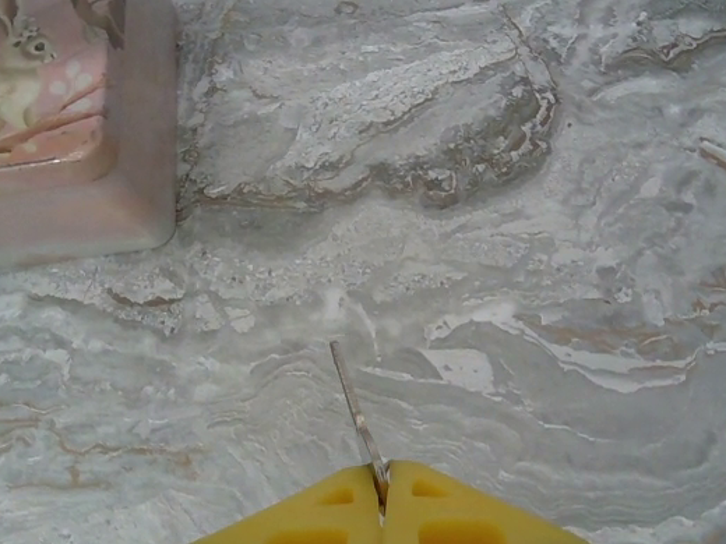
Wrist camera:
> Depth estimate for the book seen at (24,106), please.
~21.9 cm.
> From where this photo was taken, how far away is the point at (186,254)?
~28.6 cm.
> If you stretched a string from the point at (164,494) straight to the book seen at (24,106), how long would it be?
~17.3 cm.
> how far apart the point at (697,327) and the point at (186,254)
~25.7 cm.
> How far is the point at (32,11) from me, looking through this camera?
~23.8 cm.
> Is the gap between the camera and the point at (722,123) smaller than 50 cm? Return a boolean.
True
> Compute the norm of the vector from the point at (32,11) to the point at (122,180).
~8.2 cm.
> What's the camera's distance to the point at (164,494)?
~24.2 cm.
